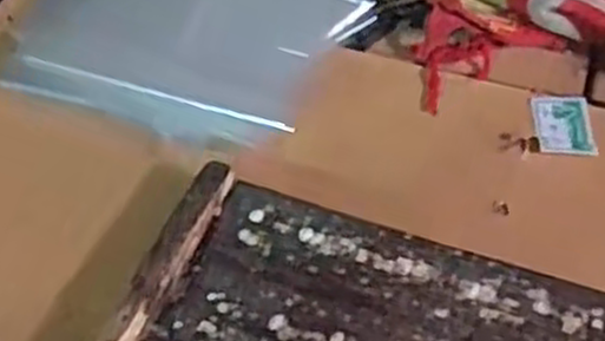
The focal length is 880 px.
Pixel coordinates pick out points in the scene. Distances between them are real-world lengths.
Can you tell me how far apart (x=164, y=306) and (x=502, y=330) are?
233mm

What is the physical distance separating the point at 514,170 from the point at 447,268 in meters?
0.124

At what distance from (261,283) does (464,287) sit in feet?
0.470

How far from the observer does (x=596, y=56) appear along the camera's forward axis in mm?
783

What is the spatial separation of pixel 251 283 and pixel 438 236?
149 mm

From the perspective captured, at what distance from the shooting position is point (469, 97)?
759mm

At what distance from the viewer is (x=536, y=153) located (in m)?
0.718

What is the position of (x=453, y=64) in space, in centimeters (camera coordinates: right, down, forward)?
(13.6, -9.5, 78.4)

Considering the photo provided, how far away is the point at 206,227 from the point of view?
0.666m

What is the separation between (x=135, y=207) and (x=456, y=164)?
26.1cm

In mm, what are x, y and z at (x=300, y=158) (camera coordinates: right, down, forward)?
(-2, -10, 719)

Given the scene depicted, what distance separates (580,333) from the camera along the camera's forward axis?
0.599 metres

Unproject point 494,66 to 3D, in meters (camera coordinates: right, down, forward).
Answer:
(0.171, -0.092, 0.777)

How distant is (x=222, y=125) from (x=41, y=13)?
0.787ft

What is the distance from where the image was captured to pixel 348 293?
63.5 centimetres

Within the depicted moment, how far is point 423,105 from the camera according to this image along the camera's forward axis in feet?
2.483

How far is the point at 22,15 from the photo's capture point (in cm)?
83.7

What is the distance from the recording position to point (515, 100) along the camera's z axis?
2.477 feet
